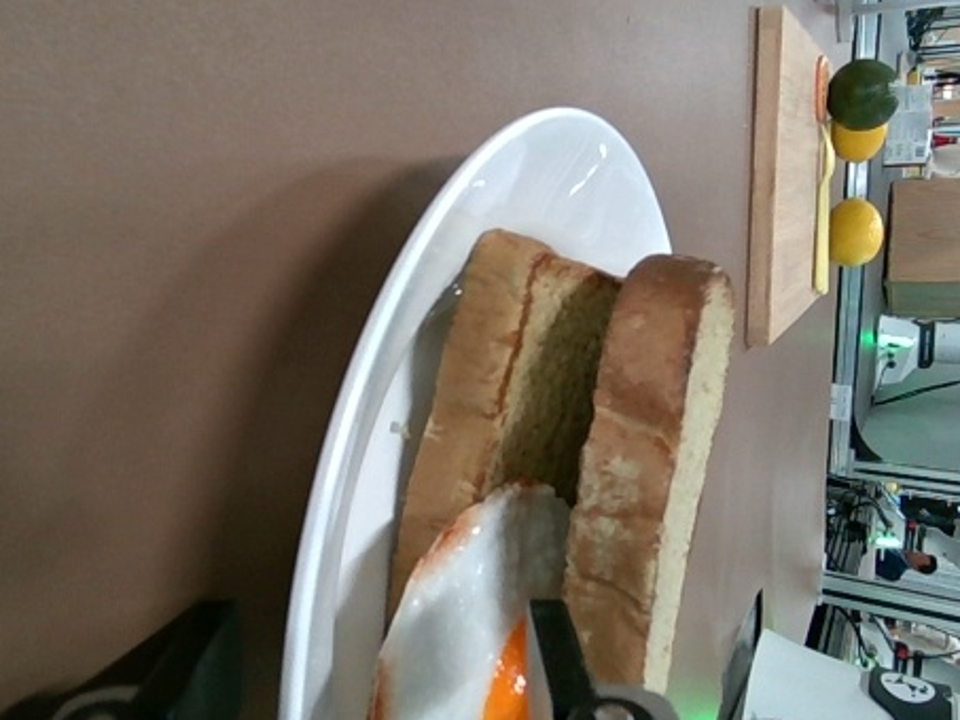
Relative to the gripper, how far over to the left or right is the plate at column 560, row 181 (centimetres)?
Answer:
4.3 centimetres right, approximately.
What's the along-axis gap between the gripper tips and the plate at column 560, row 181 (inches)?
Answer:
Estimated 2.2 inches.
